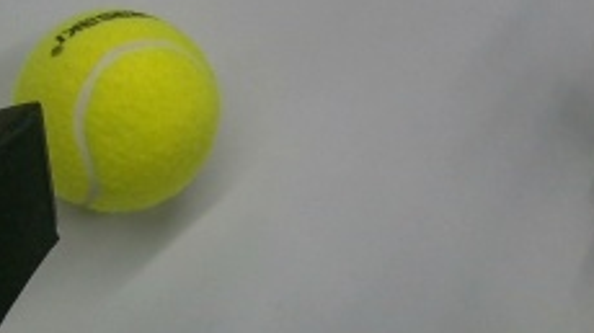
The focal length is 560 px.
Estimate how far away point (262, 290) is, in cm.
20.6
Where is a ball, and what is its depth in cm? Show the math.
Location: (122, 112)
Edges: (81, 17), (167, 199)
Apparent span = sqrt((167 - 81)^2 + (199 - 17)^2) = 201 px
Physical span ≈ 6.3 cm
Depth = focal length * physical span / apparent span = 560 * 6.3 / 201 = 17.6 cm
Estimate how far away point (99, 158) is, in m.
0.16
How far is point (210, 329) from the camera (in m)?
0.19
